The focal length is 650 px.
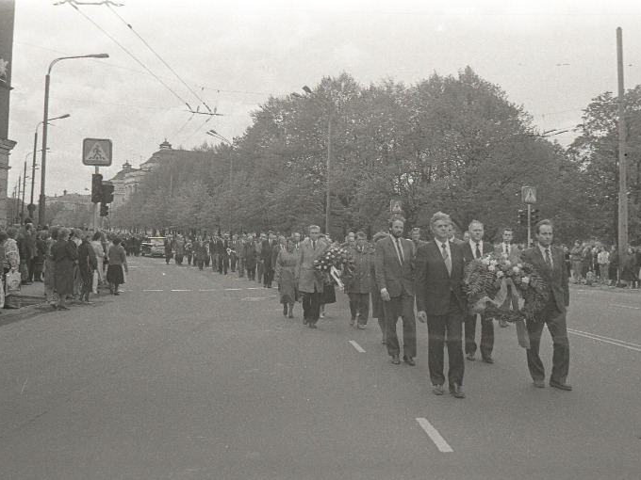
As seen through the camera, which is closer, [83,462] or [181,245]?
[83,462]

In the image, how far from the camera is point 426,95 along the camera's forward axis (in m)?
37.4

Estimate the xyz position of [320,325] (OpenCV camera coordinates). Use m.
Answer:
(-0.01, 1.61, 12.18)

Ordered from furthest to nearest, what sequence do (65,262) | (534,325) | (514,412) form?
(65,262), (534,325), (514,412)

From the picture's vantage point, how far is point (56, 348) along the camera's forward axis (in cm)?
915

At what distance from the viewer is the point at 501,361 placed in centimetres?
841

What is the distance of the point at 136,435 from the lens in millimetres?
5068

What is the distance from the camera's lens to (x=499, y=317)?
269 inches

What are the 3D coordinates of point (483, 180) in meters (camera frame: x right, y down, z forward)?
(8.82, -3.25, 35.19)

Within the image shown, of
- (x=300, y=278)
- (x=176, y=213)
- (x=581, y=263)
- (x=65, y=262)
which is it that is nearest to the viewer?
(x=300, y=278)

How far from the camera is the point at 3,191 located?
26.9 meters

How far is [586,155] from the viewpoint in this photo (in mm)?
42367

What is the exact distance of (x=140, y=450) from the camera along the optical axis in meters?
4.71

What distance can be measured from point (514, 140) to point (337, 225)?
38.4 feet

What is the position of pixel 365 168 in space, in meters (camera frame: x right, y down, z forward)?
(2.55, -4.10, 36.81)

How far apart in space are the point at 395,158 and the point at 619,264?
14.5 metres

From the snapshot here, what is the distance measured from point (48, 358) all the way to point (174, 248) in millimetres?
36850

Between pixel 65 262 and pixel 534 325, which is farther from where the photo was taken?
pixel 65 262

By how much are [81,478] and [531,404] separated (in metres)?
4.06

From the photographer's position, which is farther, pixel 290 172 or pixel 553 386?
pixel 290 172

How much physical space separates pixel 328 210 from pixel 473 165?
879 centimetres

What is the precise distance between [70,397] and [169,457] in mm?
2278

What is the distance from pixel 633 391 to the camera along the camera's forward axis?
6639mm
